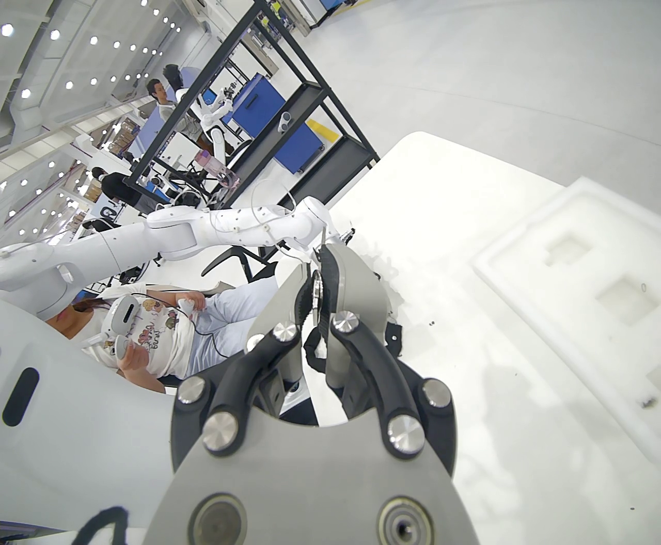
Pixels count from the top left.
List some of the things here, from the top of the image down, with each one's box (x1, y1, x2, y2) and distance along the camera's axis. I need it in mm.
1. black metal shelf rack: [126, 0, 379, 208]; 1161 mm
2. blue cabinet: [223, 74, 322, 173]; 2149 mm
3. black office chair: [201, 246, 278, 283]; 1084 mm
4. white VR headset: [79, 295, 140, 348]; 742 mm

